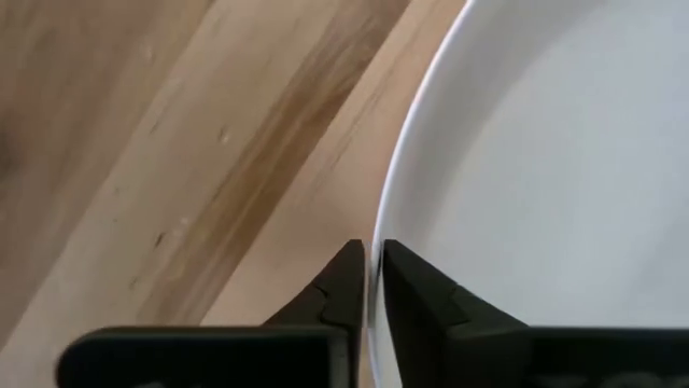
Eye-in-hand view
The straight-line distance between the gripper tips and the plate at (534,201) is 68 millimeters.
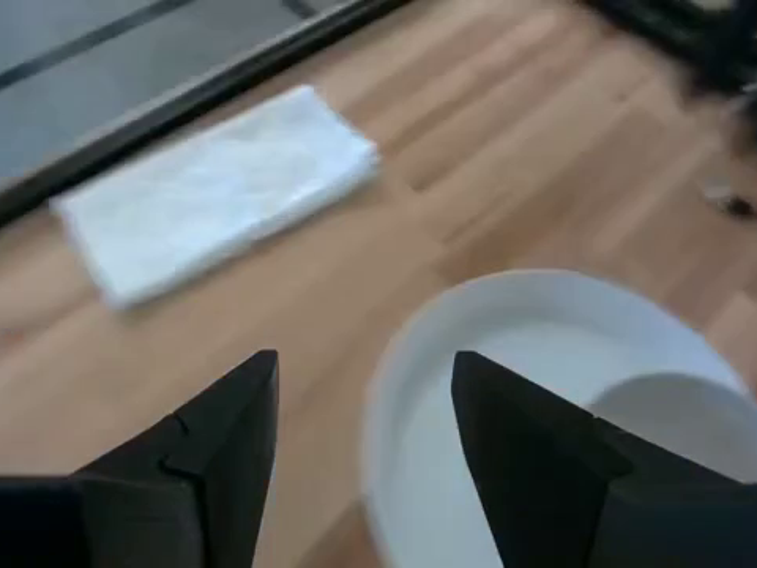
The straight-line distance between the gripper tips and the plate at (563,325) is 312 millimeters.
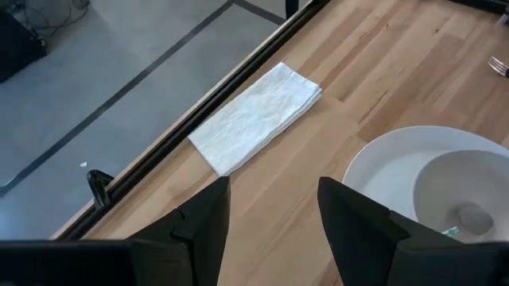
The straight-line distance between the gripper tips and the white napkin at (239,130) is 358 millimeters.
